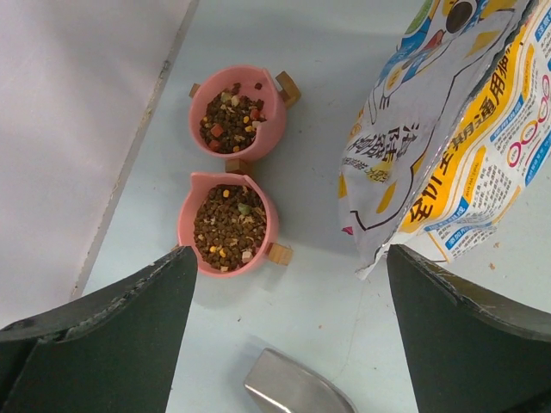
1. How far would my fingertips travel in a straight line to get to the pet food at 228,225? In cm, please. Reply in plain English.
The Euclidean distance from the gripper fingertips to the pet food at 228,225 is 32.6cm.
